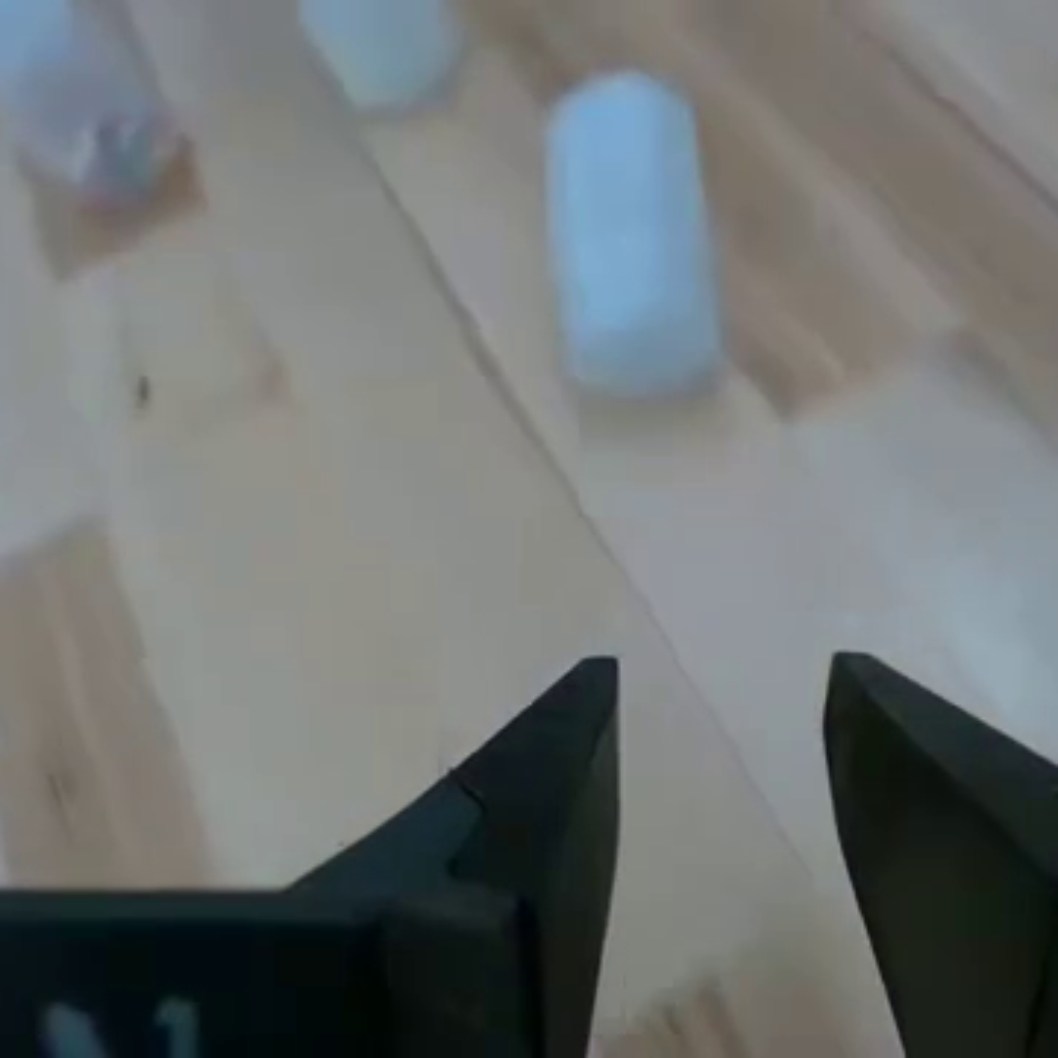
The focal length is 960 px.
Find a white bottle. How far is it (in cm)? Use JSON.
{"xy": [630, 216], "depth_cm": 20.0}
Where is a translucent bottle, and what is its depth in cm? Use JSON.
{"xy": [42, 57], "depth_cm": 22.4}
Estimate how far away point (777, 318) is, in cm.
21.1
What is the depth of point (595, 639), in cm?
18.7
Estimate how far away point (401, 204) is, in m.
0.247
